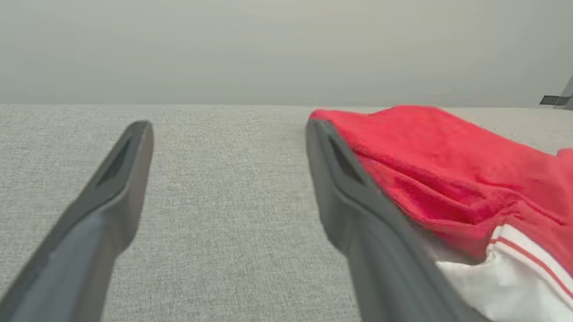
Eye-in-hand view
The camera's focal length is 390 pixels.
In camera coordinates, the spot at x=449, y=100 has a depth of 30.6 inches.
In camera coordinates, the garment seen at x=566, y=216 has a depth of 11.3 inches.
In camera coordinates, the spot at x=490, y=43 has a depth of 28.2 inches.
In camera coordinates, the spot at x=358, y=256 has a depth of 3.2 inches.
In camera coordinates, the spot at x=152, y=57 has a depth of 22.9 inches.
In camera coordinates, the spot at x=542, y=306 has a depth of 9.6 inches.
